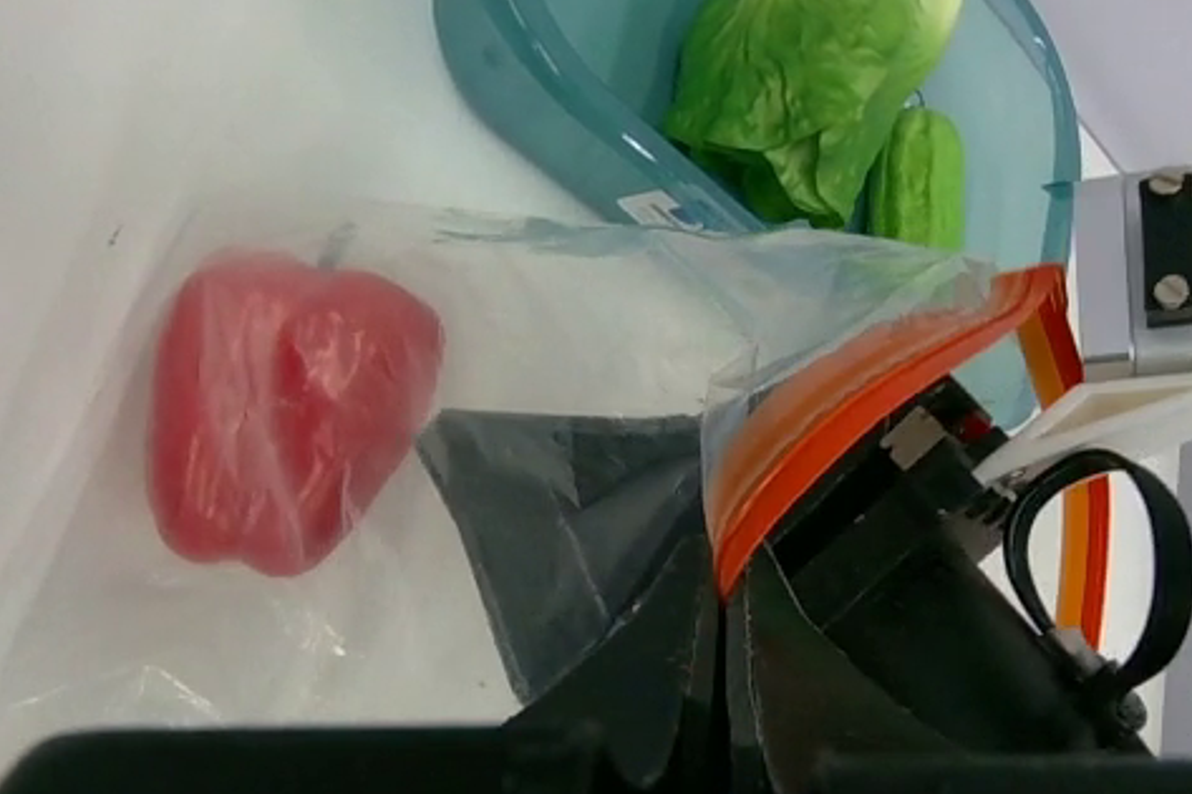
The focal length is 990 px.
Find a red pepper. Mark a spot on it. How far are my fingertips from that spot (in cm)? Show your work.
Where the fingertips would meet: at (722, 562), depth ≈ 14.9 cm
Red pepper: at (296, 371), depth ≈ 27.9 cm
Forward = object depth - fingertip depth = 27.9 - 14.9 = 13.0 cm
Right of the fingertips ≈ -12.0 cm
Down from the fingertips ≈ -3.7 cm
Straight-line distance = sqrt(forward^2 + right^2 + down^2) = sqrt(13.0^2 + (-12.0)^2 + (-3.7)^2) = 18.1 cm
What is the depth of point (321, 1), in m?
0.339
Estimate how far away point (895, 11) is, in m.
0.400
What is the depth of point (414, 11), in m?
0.364
